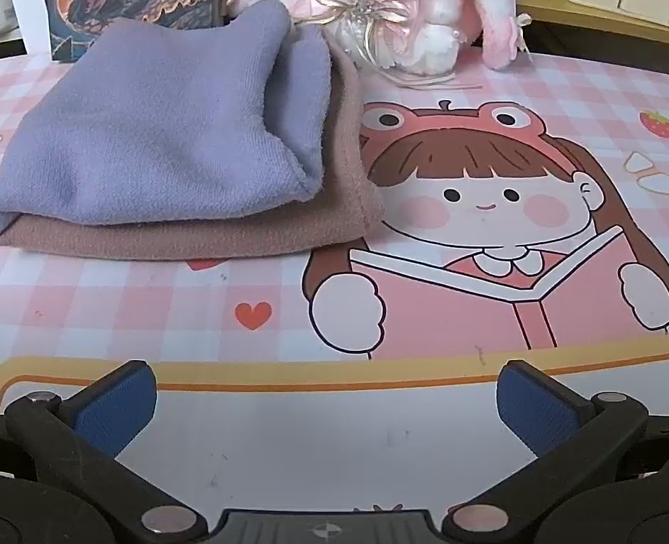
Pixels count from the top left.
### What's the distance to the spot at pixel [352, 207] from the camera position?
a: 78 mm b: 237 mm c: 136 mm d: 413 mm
b

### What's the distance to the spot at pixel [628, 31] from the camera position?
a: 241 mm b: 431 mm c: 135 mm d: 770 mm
b

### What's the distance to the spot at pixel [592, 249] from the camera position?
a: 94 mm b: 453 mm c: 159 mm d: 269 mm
d

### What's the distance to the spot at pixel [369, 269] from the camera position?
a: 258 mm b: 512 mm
a

